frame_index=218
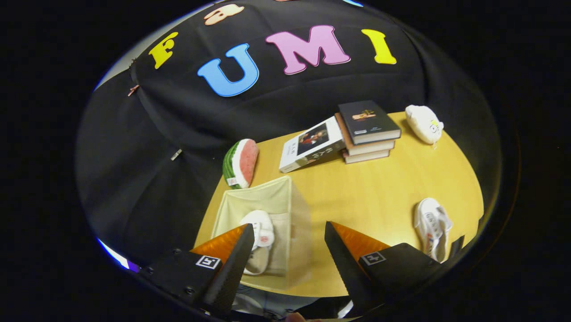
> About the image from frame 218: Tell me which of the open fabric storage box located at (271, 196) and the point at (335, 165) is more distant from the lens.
point at (335, 165)
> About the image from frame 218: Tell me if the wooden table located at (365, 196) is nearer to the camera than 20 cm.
nope
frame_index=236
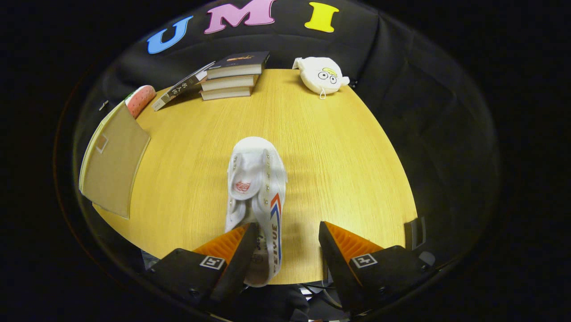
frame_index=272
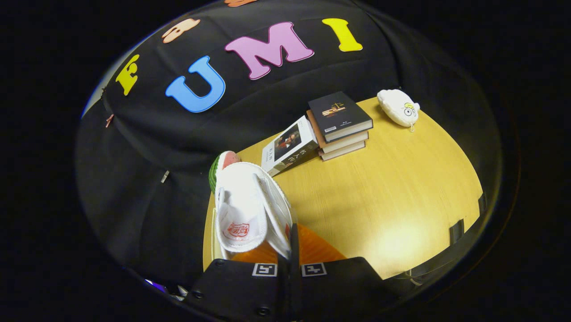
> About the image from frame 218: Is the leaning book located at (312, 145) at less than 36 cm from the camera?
nope
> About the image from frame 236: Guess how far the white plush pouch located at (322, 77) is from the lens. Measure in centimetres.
35.1
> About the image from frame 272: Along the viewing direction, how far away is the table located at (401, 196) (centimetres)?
31.4
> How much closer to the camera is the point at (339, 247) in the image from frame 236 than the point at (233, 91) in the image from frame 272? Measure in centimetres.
52.6
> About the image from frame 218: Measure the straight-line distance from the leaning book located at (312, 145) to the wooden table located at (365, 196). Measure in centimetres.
26.5
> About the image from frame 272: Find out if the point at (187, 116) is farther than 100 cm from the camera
nope
